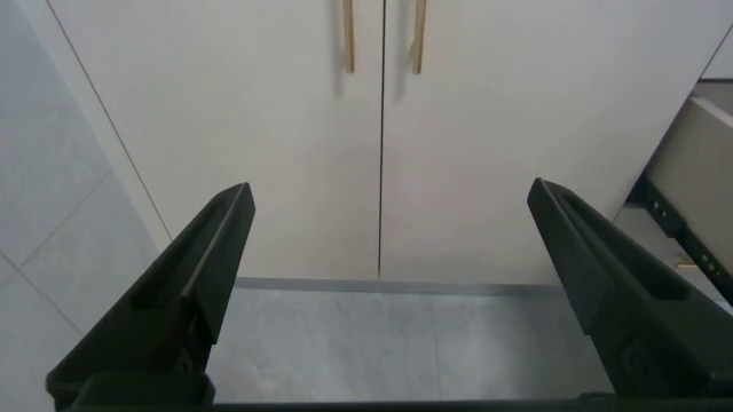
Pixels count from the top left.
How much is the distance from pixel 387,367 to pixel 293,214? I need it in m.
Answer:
0.326 metres
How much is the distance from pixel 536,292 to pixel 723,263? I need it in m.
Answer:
0.379 metres
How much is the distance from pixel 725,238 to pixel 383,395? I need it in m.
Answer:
0.519 metres
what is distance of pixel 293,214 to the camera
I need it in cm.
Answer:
57.1 centimetres
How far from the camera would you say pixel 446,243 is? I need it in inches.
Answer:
23.8 inches
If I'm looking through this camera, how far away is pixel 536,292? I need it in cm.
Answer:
75.3 centimetres
